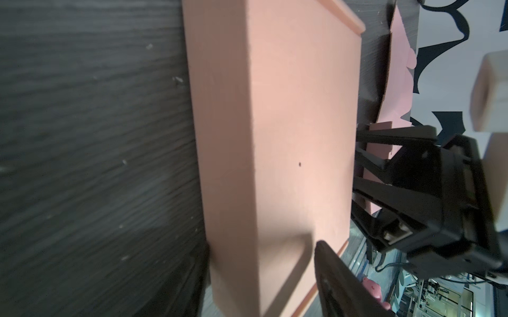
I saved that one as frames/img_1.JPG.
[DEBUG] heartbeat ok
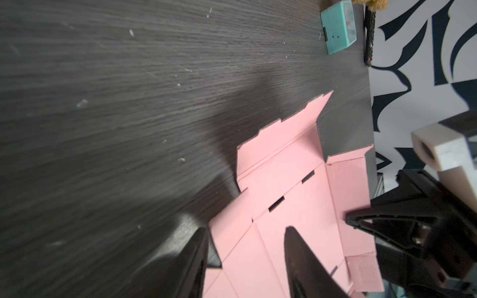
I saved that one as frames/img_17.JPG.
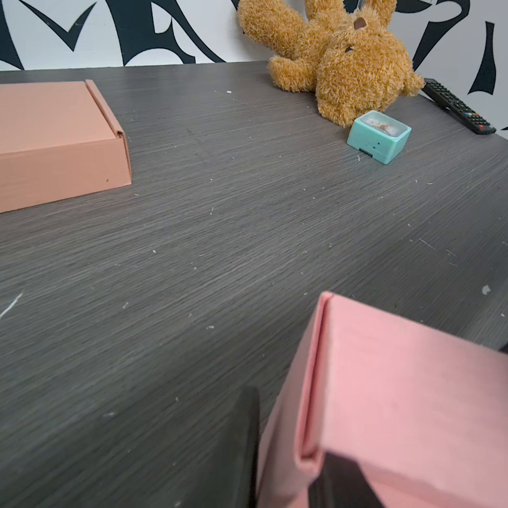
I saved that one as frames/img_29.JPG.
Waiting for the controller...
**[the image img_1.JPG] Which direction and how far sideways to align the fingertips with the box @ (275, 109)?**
0.6 cm right

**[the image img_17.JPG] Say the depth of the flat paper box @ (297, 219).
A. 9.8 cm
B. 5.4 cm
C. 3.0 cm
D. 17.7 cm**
D

